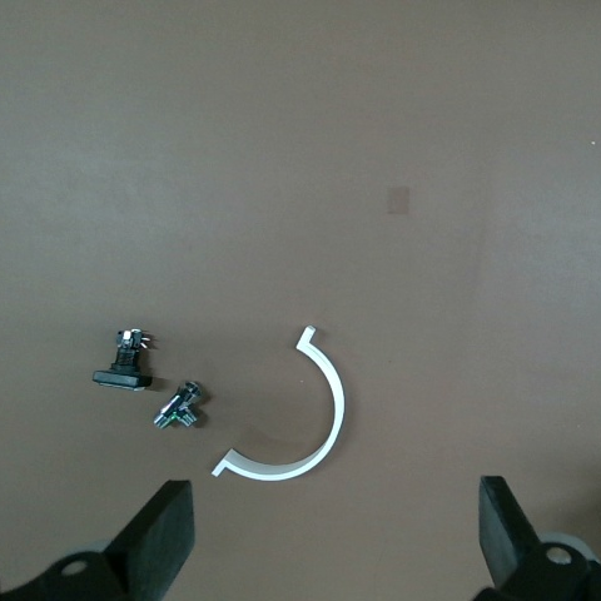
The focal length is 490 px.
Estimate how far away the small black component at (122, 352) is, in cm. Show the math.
Physical size ≈ 6.1 cm
Opposite edges: (122, 331), (122, 387)
Size in the image = 387 − 331 = 56 px
Depth = focal length × physical size / size in the image = 490 × 6.1 / 56 = 53.4 cm
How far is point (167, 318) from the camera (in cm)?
53.7
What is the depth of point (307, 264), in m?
0.53
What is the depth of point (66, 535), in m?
0.56
